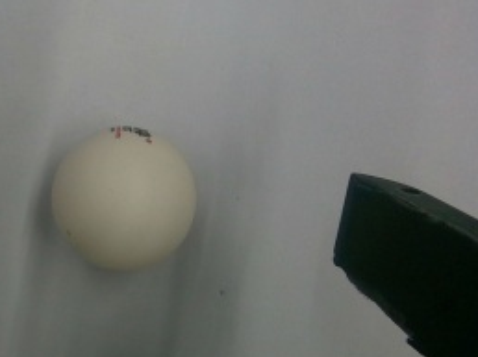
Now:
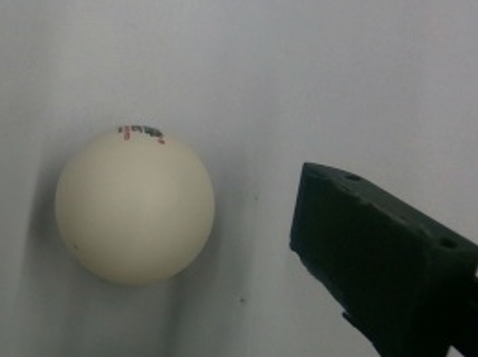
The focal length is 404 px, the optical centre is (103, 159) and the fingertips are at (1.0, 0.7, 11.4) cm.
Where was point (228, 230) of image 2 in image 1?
[211, 227]
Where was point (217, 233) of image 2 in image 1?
[200, 230]
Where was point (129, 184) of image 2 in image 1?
[118, 179]
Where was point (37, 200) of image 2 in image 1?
[37, 192]
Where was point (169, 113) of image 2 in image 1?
[164, 114]
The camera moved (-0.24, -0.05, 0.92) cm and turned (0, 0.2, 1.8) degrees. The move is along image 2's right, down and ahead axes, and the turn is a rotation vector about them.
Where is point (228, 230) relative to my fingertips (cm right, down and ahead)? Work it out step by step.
Same point in image 1: (211, 227)
Lens distortion: small
Corrected for the turn = (211, 227) rotated by (0, -0.2, -1.8) degrees = (212, 224)
Disparity in x = 212 - 228 = -16 px
Pixels from centre = 212 - 103 = 109 px
Depth = (focal length × move right - pixels from centre × move ahead) / disparity = (404 × (-0.24) - 109 × 0.92) / (-16) = (-96.96 - 100.28) / (-16) = -197.24 / (-16) = 12.3 cm
Right of the camera = (x - centre x) × depth / focal length = (228 - 103) × 12.3 / 404 = 3.8 cm
Down from the camera = (y - centre y) × depth / focal length = (230 - 159) × 12.3 / 404 = 2.2 cm
Offset = (right, down, depth) - fingertips = (3.8, 2.2, 12.3) - (1.0, 0.7, 11.4) = (2.8, 1.5, 0.9) cm
Between the fingers? maybe
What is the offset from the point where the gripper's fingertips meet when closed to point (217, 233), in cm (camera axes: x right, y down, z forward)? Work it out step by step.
Same point in image 1: (200, 230)
Lens distortion: small
Corrected for the turn = (200, 230) rotated by (0, -0.2, -1.8) degrees = (201, 227)
Disparity in x = 201 - 217 = -16 px
Pixels from centre = 201 - 103 = 98 px
Depth = (focal length × move right - pixels from centre × move ahead) / disparity = (404 × (-0.24) - 98 × 0.92) / (-16) = (-96.96 - 90.16) / (-16) = -187.12 / (-16) = 11.7 cm
Right of the camera = (x - centre x) × depth / focal length = (217 - 103) × 11.7 / 404 = 3.3 cm
Down from the camera = (y - centre y) × depth / focal length = (233 - 159) × 11.7 / 404 = 2.1 cm
Offset = (right, down, depth) - fingertips = (3.3, 2.1, 11.7) - (1.0, 0.7, 11.4) = (2.3, 1.4, 0.3) cm
Between the fingers? maybe
